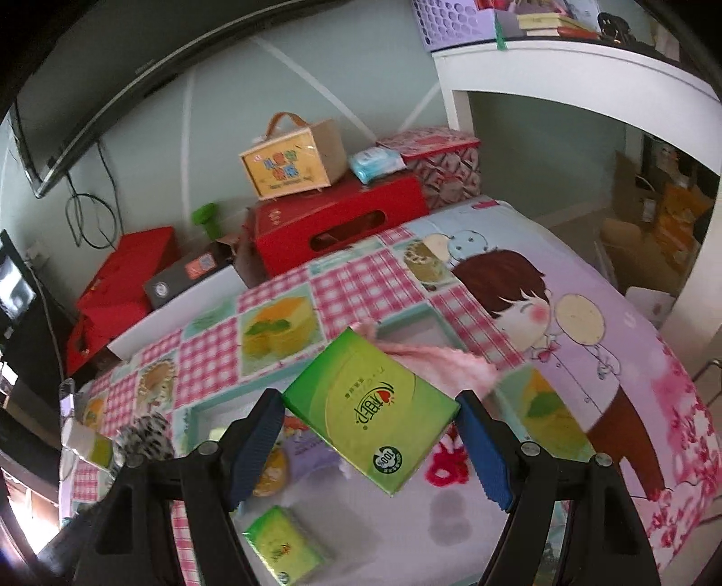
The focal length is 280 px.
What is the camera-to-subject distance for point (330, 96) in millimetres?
527

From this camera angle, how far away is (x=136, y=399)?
0.342m

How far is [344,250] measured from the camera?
1.421ft

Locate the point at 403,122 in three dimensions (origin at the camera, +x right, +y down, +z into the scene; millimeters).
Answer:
(102, -536, 617)

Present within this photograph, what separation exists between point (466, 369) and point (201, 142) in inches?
29.64

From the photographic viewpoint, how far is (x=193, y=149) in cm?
50.9

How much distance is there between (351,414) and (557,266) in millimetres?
314

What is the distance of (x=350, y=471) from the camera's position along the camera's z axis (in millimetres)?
208

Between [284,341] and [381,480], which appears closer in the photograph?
[381,480]

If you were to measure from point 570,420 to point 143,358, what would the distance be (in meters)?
0.638

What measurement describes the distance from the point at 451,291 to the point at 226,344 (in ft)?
1.026

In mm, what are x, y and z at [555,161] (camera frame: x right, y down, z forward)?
(755, -626, 780)

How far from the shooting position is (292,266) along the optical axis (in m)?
0.501

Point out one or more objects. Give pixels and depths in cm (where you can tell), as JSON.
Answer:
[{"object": "leopard cloth", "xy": [145, 435]}, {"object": "green tissue pack", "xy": [370, 408], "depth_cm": 10.8}]

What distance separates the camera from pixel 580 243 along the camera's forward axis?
91.6cm

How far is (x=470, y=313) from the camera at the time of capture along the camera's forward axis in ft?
0.940

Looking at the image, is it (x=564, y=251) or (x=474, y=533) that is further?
(x=564, y=251)

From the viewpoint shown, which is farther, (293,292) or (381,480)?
(293,292)
